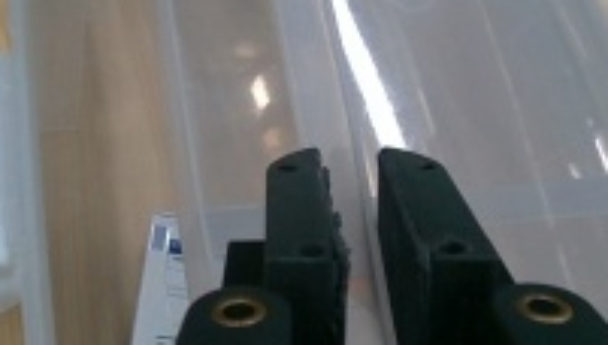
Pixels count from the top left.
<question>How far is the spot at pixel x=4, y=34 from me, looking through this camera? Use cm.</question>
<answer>about 29.0 cm</answer>
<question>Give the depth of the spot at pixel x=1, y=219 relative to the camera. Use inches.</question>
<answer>about 6.2 in</answer>
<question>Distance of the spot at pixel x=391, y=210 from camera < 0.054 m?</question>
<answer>no</answer>
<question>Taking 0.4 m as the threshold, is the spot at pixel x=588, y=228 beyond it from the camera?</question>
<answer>no</answer>
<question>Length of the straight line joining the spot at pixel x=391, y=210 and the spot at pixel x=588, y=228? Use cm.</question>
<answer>about 14.3 cm</answer>
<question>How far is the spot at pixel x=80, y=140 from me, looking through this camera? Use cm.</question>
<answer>about 28.0 cm</answer>
